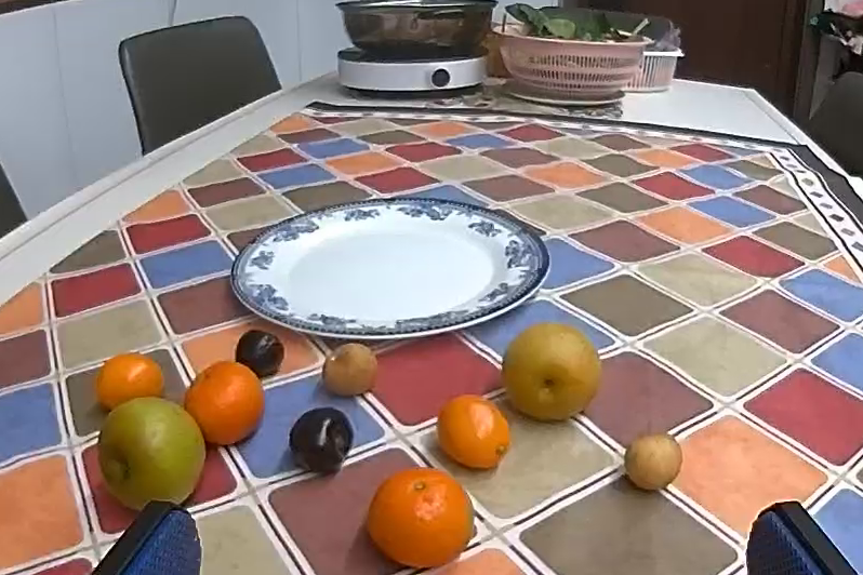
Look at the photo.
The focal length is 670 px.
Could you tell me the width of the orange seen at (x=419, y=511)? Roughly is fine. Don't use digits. Four centimetres.
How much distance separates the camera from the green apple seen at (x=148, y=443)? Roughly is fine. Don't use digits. Twenty-four centimetres.
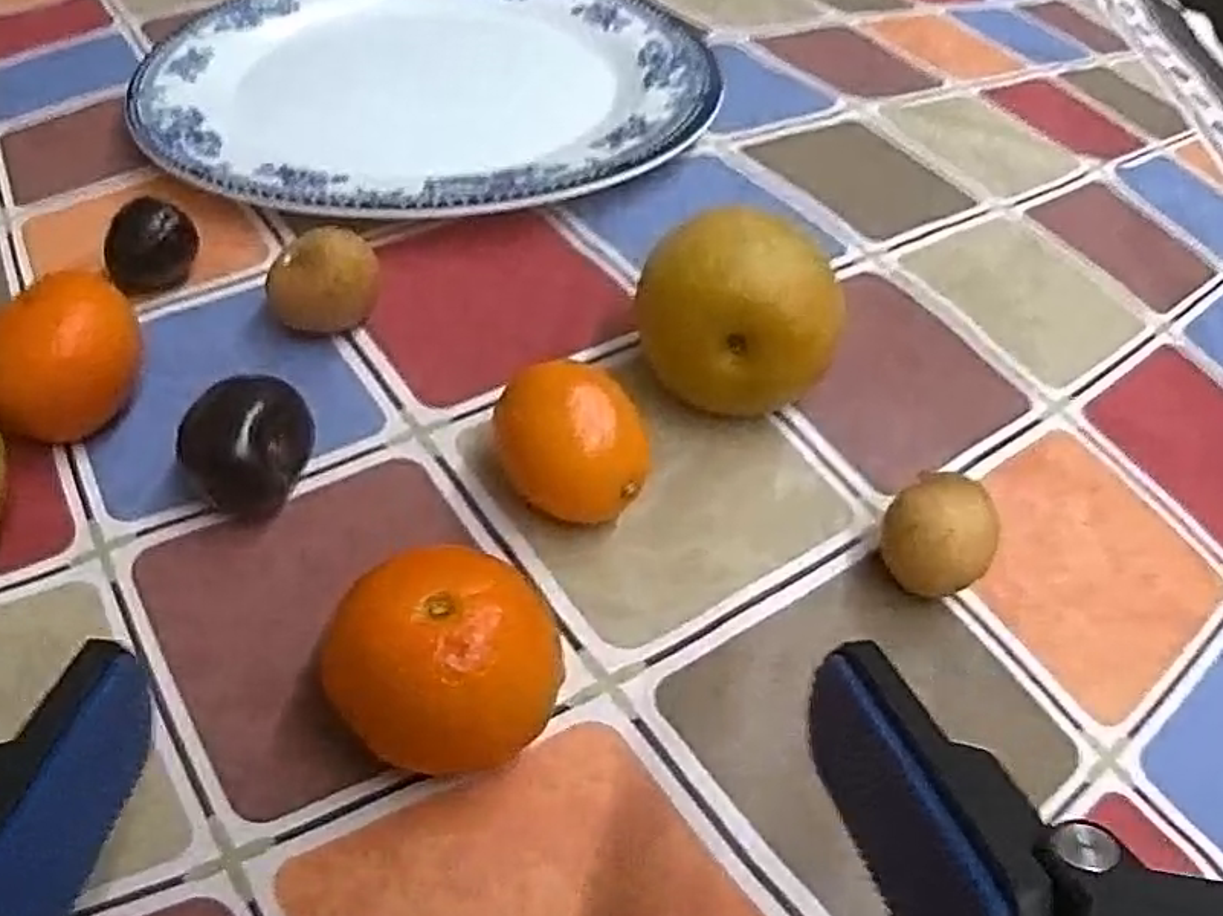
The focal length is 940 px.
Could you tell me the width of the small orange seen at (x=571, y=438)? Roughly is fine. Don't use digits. Three centimetres.
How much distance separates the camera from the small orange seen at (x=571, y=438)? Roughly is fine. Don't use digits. Eighteen centimetres.
